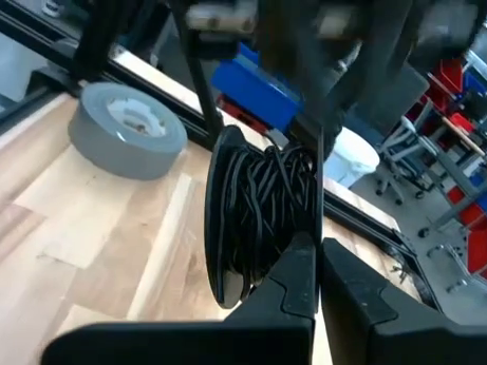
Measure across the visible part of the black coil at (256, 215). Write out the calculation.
Actual size ≈ 3.2 cm
Edges: (225, 216), (315, 214)
Size in pixels = √((315 − 225)² + (216 − 214)²) = 90 px
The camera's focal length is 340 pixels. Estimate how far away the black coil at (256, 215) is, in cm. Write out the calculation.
Depth = focal length × actual size / size in pixels = 340 × 3.2 / 90 = 12.1 cm
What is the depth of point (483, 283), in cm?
292.7
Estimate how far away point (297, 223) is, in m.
0.118
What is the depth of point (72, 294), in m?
0.283
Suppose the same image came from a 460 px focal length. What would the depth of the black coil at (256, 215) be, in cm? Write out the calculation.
Depth = focal length × actual size / size in pixels = 460 × 3.2 / 90 = 16.4 cm
